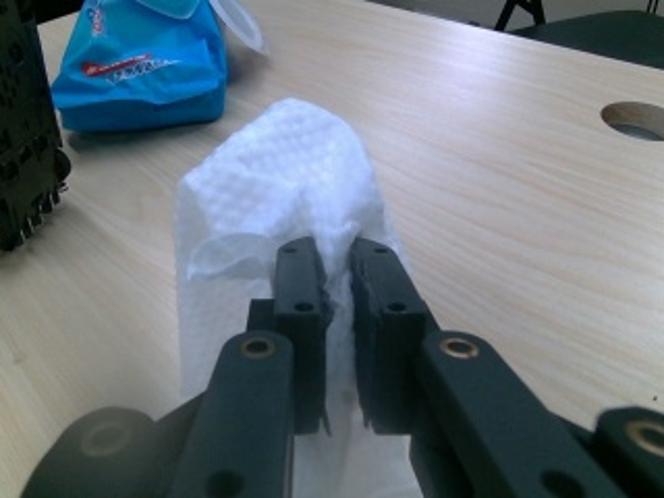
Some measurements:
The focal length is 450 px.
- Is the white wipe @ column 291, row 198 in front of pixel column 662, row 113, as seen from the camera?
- Yes
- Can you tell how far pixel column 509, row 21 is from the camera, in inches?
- Roughly 44.2 in
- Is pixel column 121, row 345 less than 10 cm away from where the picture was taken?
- No
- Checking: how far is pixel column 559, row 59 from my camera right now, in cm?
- Roughly 37.8 cm
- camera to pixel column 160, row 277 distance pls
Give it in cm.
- Roughly 22.0 cm
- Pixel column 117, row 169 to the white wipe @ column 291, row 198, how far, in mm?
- Roughly 229 mm
